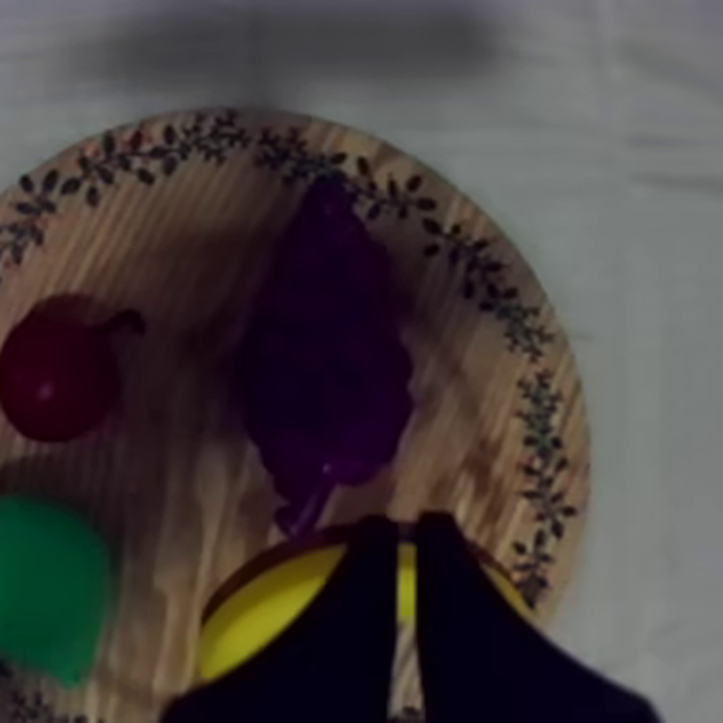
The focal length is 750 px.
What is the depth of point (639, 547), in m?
0.35
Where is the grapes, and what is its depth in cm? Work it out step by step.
Pixel: (327, 370)
Opposite edges: (234, 370), (401, 340)
Size in the image = sqrt((401 - 234)^2 + (370 - 340)^2) = 170 px
Real size: about 6.2 cm
Distance from the camera = focal length * real size / size in the image = 750 * 6.2 / 170 = 27.4 cm
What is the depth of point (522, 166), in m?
0.31
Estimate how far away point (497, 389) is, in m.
0.32
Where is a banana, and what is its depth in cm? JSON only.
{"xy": [264, 602], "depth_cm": 27.2}
